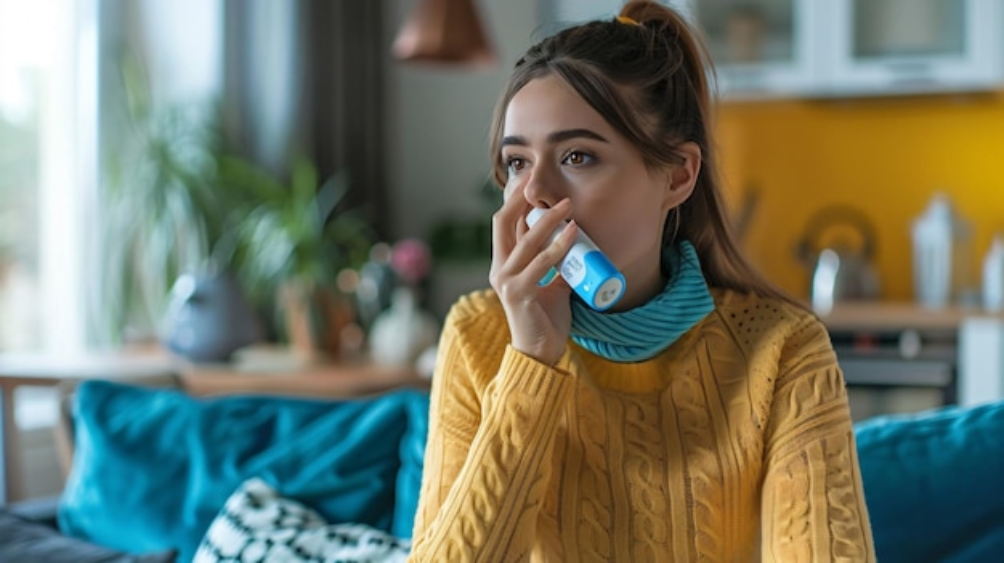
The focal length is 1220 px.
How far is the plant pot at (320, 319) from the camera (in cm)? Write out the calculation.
Endpoints: (305, 280), (305, 360)
Actual span ≈ 22.2 cm
Span in the image = 360 − 280 = 80 px
Depth = focal length × actual span / span in the image = 1220 × 22.2 / 80 = 338.6 cm
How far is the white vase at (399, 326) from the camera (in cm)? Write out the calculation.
Endpoints: (372, 360), (426, 313)
Actual span ≈ 19.4 cm
Span in the image = √((426 − 372)² + (360 − 313)²) = 72 px
Depth = focal length × actual span / span in the image = 1220 × 19.4 / 72 = 328.7 cm
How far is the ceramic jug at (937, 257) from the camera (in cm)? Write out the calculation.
Endpoints: (939, 192), (939, 307)
Actual span ≈ 39.7 cm
Span in the image = 307 − 192 = 115 px
Depth = focal length × actual span / span in the image = 1220 × 39.7 / 115 = 421.2 cm
